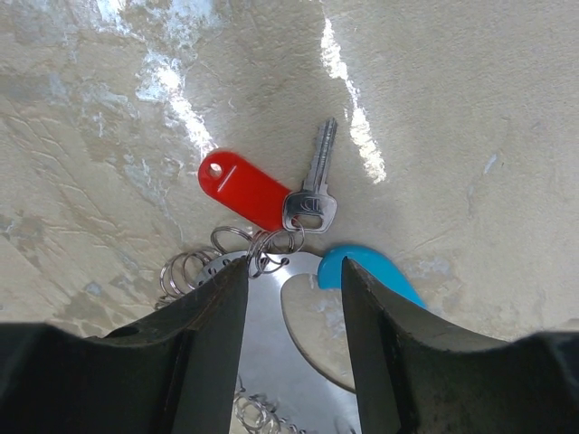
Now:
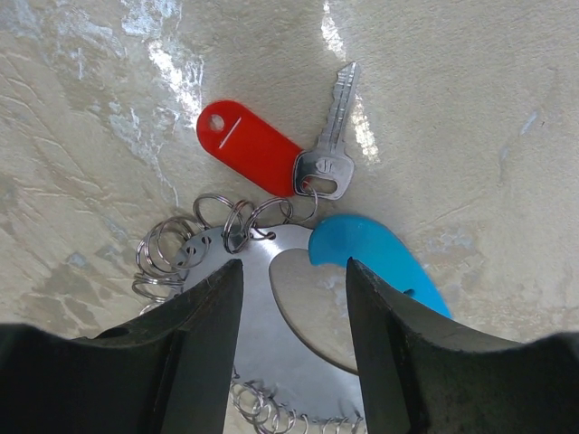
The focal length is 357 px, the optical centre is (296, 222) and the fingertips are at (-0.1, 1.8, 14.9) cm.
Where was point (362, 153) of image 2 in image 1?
[343, 193]
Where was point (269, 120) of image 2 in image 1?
[260, 167]
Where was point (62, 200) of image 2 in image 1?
[82, 236]
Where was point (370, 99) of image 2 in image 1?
[348, 147]
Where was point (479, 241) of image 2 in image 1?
[456, 268]
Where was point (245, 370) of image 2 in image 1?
[251, 384]
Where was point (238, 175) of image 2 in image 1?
[235, 214]
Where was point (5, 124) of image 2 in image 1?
[37, 174]
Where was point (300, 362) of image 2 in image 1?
[302, 378]
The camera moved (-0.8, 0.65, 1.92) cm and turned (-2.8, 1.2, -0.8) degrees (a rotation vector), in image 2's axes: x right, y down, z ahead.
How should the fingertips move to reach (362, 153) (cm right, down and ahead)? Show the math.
Match in image 1: (343, 193)
Lens distortion: small
Without the rotation = (343, 193) rotated by (2.8, -1.2, 0.8) degrees = (336, 176)
Disparity in x = 336 - 362 = -26 px
Pixels from centre = 336 - 296 = 40 px
Depth = (focal length * move right - pixels from centre * move ahead) / disparity = (357 * (-0.8) - 40 * 1.92) / (-26) = (-285.6 - 76.8) / (-26) = -362.4 / (-26) = 13.9 cm
Right of the camera = (x - centre x) * depth / focal length = (362 - 296) * 13.9 / 357 = 2.6 cm
Down from the camera = (y - centre y) * depth / focal length = (153 - 222) * 13.9 / 357 = -2.7 cm
From the fingertips = (right, down, depth) - fingertips = (2.6, -2.7, 13.9) - (-0.1, 1.8, 14.9) = (2.7, -4.5, -1.0) cm
Between the fingers? no
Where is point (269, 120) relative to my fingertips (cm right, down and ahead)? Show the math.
Match in image 1: (260, 167)
Lens distortion: small
Without the rotation = (260, 167) rotated by (2.8, -1.2, 0.8) degrees = (253, 148)
Disparity in y = 148 - 120 = 28 px
Pixels from centre = 148 - 222 = -74 px
Depth = (focal length * move down - pixels from centre * move ahead) / disparity = (357 * 0.65 - (-74) * 1.92) / 28 = (232.05 - (-142.08)) / 28 = 374.13 / 28 = 13.4 cm
Right of the camera = (x - centre x) * depth / focal length = (269 - 296) * 13.4 / 357 = -1.0 cm
Down from the camera = (y - centre y) * depth / focal length = (120 - 222) * 13.4 / 357 = -3.8 cm
From the fingertips = (right, down, depth) - fingertips = (-1.0, -3.8, 13.4) - (-0.1, 1.8, 14.9) = (-0.9, -5.6, -1.5) cm
Between the fingers? no
